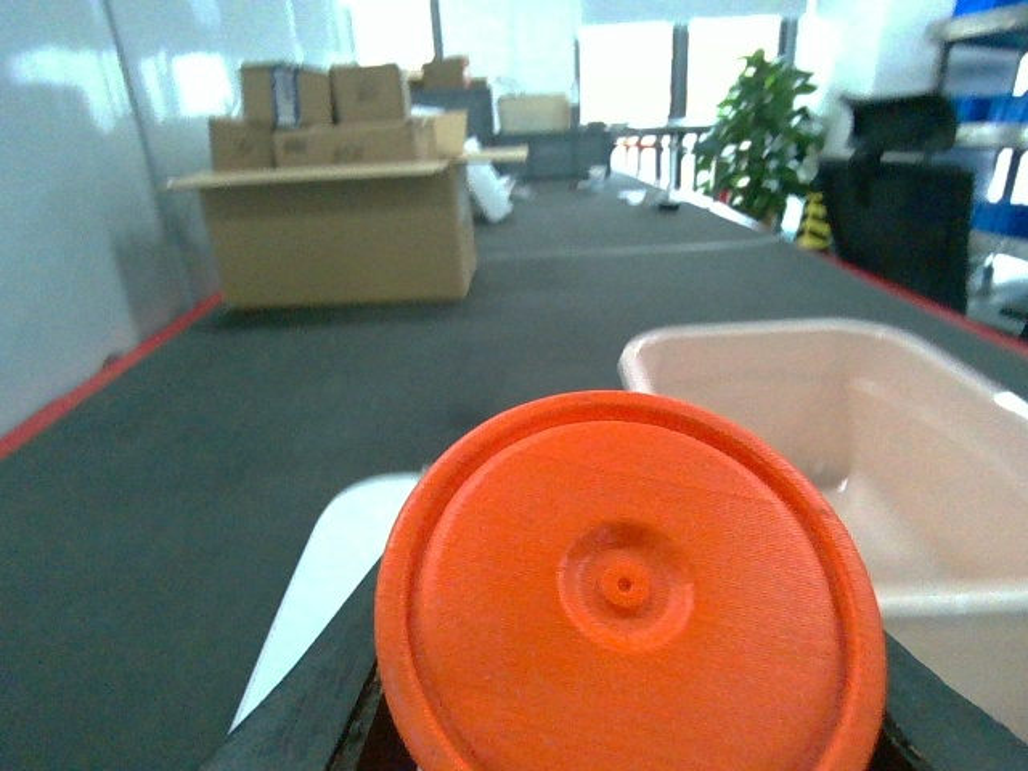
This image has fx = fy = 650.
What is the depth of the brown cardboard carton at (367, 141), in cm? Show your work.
True span ≈ 28.6 cm
Opposite edges: (274, 148), (435, 137)
Apparent span = sqrt((435 - 274)^2 + (148 - 137)^2) = 161 px
Depth = focal length * true span / apparent span = 650 * 28.6 / 161 = 115.5 cm
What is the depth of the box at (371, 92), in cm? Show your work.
True span ≈ 13.3 cm
Opposite edges: (332, 95), (408, 90)
Apparent span = sqrt((408 - 332)^2 + (95 - 90)^2) = 76 px
Depth = focal length * true span / apparent span = 650 * 13.3 / 76 = 113.8 cm
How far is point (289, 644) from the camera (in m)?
0.436
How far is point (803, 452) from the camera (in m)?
0.567
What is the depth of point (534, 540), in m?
0.066
